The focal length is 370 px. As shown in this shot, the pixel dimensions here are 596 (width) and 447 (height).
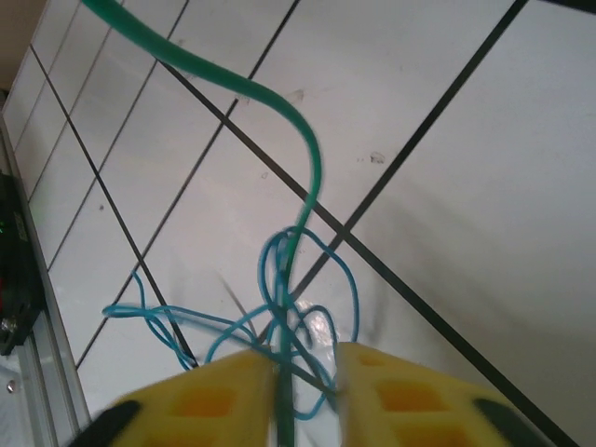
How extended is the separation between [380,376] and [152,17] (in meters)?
0.298

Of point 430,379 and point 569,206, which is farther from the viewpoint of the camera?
point 569,206

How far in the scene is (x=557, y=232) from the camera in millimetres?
103

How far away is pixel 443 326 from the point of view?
0.116 metres

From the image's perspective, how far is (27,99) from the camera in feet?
1.387

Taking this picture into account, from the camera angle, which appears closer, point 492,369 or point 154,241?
point 492,369

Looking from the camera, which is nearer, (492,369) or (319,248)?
(492,369)

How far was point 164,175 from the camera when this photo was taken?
0.225m

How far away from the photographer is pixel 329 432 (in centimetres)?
13.3

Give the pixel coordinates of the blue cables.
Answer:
(351, 279)

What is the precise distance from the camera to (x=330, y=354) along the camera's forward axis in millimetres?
138

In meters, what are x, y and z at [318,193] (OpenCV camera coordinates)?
(0.009, -0.014, 0.153)

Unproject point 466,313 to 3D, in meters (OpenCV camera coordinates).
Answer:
(0.052, 0.027, 0.113)

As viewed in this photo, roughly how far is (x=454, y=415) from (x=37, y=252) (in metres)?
0.372

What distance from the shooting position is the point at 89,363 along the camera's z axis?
0.790 ft

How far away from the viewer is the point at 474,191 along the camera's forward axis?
0.385 feet

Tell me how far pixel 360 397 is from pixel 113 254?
0.226 metres

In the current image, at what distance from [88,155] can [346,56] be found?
0.771ft
